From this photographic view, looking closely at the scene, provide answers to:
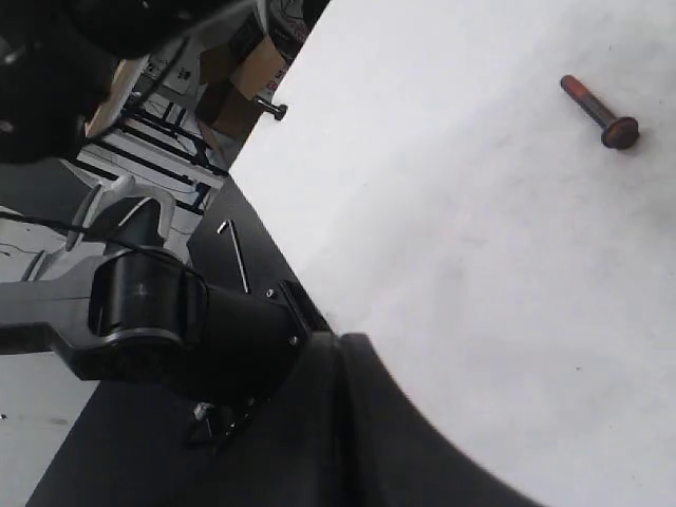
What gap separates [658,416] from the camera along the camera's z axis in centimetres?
24.1

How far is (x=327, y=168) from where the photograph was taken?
0.534 m

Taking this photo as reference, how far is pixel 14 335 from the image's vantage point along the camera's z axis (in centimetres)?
37.2

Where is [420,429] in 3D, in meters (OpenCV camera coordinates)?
(0.012, 0.030, 0.079)

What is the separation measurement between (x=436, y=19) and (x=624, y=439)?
15.06 inches

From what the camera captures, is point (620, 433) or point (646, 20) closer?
point (620, 433)

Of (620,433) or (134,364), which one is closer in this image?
(620,433)

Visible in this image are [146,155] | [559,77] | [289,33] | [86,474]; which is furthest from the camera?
[146,155]

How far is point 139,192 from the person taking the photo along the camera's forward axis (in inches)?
81.56

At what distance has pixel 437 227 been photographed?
1.274 feet

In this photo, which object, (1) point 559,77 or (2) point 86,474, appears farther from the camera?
(2) point 86,474

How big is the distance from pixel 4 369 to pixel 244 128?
4.395 feet

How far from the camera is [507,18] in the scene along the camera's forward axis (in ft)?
1.359

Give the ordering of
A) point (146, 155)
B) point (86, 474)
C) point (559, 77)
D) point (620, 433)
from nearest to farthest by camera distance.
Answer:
point (620, 433), point (559, 77), point (86, 474), point (146, 155)

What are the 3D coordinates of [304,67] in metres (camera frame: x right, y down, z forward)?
(-0.045, -0.209, 0.658)

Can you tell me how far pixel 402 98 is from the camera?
47.9 cm

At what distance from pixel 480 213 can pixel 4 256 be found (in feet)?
7.452

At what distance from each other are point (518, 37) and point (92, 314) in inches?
14.94

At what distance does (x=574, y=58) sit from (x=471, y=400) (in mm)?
237

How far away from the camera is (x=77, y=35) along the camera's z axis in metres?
0.254

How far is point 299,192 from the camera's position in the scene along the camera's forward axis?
1.828 feet

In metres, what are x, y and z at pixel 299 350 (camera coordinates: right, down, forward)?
(-0.035, 0.102, 0.440)

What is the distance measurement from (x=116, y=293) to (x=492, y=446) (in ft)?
0.914
